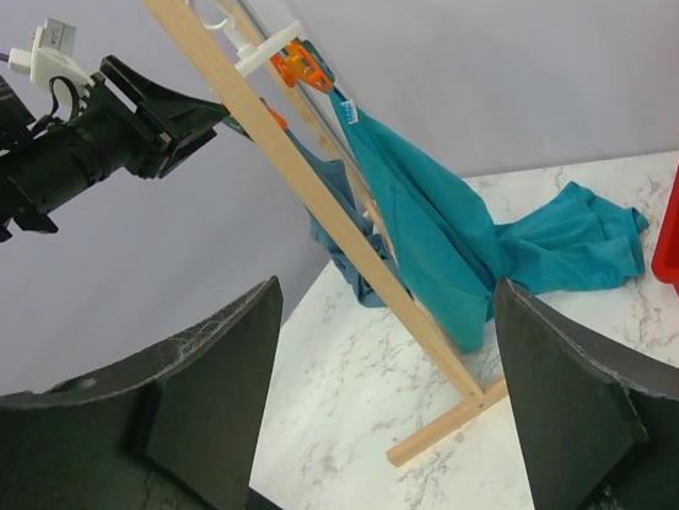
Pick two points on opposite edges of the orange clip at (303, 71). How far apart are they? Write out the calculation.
Physical span ~ 4.1 cm
Endpoints: (287, 85), (316, 61)
Span in pixels = sqrt((316 - 287)**2 + (85 - 61)**2) = 38 px
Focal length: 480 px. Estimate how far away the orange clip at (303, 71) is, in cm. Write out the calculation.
Depth = focal length * physical span / span in pixels = 480 * 4.1 / 38 = 51.8 cm
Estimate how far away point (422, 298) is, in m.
0.643
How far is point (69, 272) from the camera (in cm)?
78.7
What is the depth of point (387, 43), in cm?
90.5
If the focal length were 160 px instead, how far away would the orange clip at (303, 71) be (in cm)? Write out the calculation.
Depth = focal length * physical span / span in pixels = 160 * 4.1 / 38 = 17.3 cm
